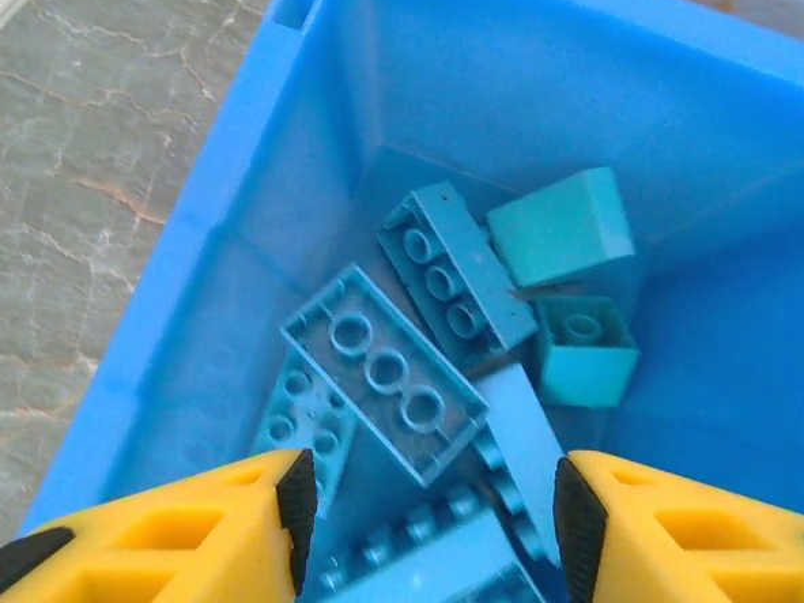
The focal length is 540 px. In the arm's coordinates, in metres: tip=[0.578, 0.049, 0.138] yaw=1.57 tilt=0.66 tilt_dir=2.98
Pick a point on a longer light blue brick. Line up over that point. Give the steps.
Longer light blue brick: at (457, 283)
Where the gripper would land: (411, 441)
Gap right in the image ≈ 0.018 m
Gap up in the image ≈ 0.050 m
Image right, in the arm's axes = (cos(yaw), sin(yaw)) = (cos(1.57), sin(1.57)) = (0.001, 1.000)
Image up, in the arm's axes = (-sin(yaw), cos(yaw)) = (-1.000, 0.001)
Move = gap right × image right + gap up × image up = 0.018 × (0.001, 1.000) + 0.050 × (-1.000, 0.001) = (-0.050, 0.018) m
Target = tip + move = (0.578, 0.049) + (-0.050, 0.018) = (0.528, 0.067) m
Length of the move = √((-0.050)² + 0.018²) = 0.053 m
Lined up before the move (within 0.02 m)? 0.053 ≥ 0.02, so no
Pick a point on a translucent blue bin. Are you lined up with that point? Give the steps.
Translucent blue bin: at (497, 72)
Where the gripper would land: (411, 441)
Gap right in the image ≈ 0.023 m
Gap up in the image ≈ 0.101 m
Image right, in the arm's axes = (cos(yaw), sin(yaw)) = (cos(1.57), sin(1.57)) = (0.001, 1.000)
Image up, in the arm's axes = (-sin(yaw), cos(yaw)) = (-1.000, 0.001)
Move = gap right × image right + gap up × image up = 0.023 × (0.001, 1.000) + 0.101 × (-1.000, 0.001) = (-0.101, 0.023) m
Target = tip + move = (0.578, 0.049) + (-0.101, 0.023) = (0.477, 0.072) m
Length of the move = √((-0.101)² + 0.023²) = 0.104 m
Lined up (within 0.02 m)? 0.104 ≥ 0.02, so no
